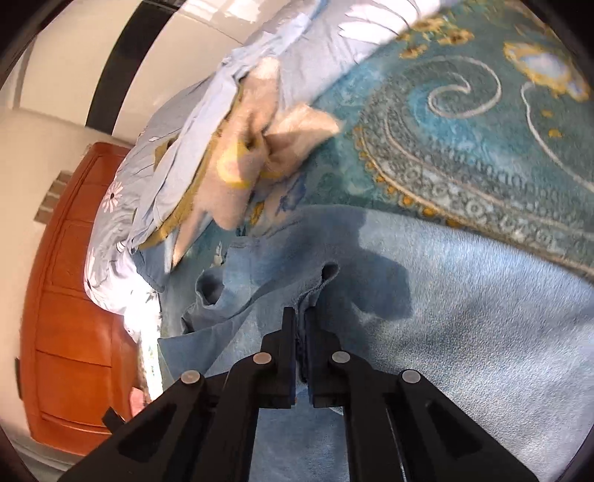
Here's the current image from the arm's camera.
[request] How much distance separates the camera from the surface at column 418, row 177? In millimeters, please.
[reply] 123 mm
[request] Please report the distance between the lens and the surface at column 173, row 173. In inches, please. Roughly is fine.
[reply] 12 in
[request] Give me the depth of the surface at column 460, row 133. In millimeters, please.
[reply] 103 mm
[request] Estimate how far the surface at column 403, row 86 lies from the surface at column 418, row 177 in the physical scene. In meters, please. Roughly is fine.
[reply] 0.10 m
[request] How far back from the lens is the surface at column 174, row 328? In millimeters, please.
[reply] 400 mm
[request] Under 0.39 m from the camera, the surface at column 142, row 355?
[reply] No
